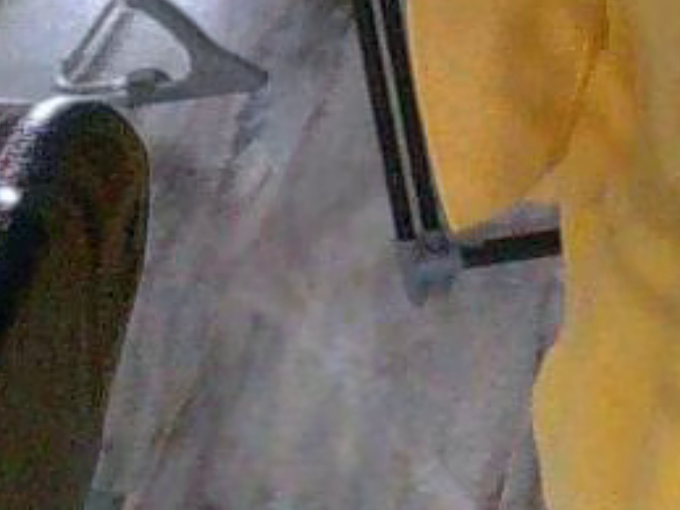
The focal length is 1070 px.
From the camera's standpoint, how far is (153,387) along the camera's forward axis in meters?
0.963

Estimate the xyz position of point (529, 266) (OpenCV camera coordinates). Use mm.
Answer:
(171, 9, 963)

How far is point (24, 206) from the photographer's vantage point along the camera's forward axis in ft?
0.253

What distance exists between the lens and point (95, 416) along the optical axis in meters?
0.092

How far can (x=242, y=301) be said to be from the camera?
100.0 centimetres

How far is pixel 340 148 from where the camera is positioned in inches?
42.99

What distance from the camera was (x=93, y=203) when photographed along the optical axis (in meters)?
0.085

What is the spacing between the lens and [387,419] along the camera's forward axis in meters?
0.901

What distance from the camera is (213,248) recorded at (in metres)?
1.044

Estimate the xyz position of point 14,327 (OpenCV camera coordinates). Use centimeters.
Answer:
(-2.0, 0.4, 6.9)

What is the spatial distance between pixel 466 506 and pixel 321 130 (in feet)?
1.426

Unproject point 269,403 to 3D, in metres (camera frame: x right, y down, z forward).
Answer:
(-0.059, 0.123, 0.932)

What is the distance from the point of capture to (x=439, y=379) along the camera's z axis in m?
0.913
